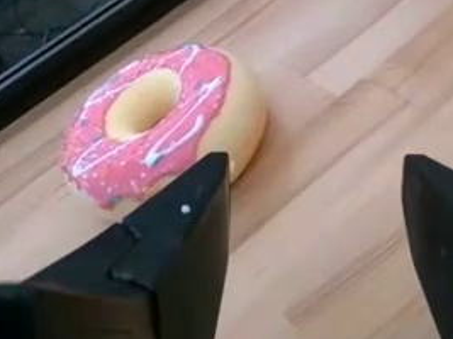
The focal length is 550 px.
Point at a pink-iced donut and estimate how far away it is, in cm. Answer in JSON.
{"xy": [175, 109], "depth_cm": 20.4}
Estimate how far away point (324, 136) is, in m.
0.20
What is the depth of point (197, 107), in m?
0.20
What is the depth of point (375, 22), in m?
0.24
